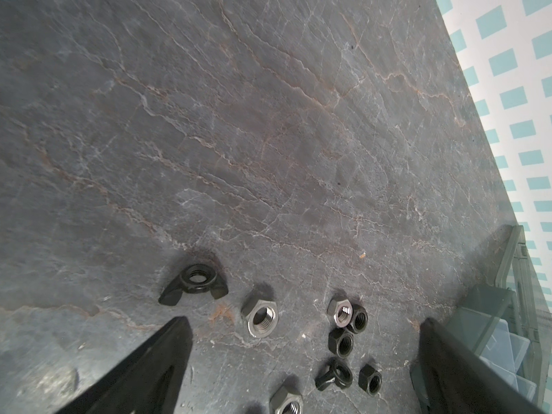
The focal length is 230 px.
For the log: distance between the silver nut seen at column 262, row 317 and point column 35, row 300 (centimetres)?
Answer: 12.2 cm
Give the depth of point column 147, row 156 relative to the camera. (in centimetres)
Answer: 14.7 cm
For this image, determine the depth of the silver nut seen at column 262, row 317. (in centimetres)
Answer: 17.6 cm
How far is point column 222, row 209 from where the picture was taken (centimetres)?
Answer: 16.6 cm
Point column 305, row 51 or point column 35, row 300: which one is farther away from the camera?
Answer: point column 305, row 51
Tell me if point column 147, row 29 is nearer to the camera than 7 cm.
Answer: no
